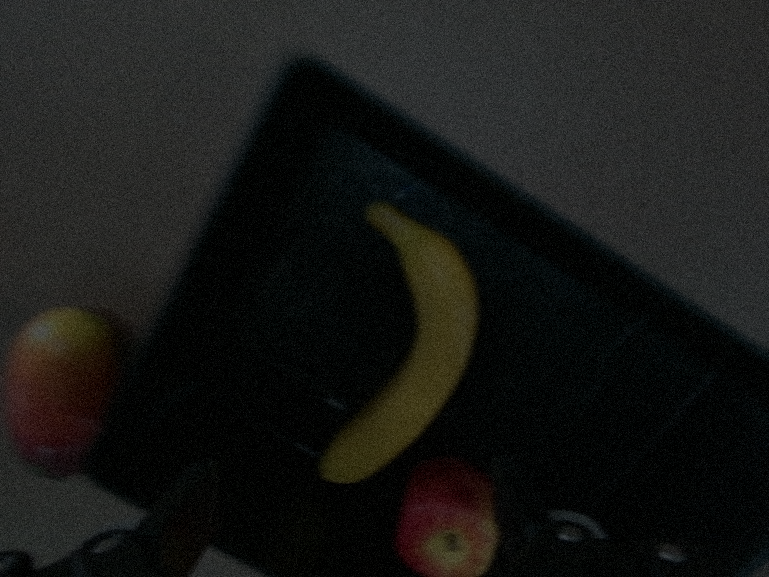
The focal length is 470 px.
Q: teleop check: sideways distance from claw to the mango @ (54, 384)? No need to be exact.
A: 198 mm left
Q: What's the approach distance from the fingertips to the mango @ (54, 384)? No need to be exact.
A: ~123 mm
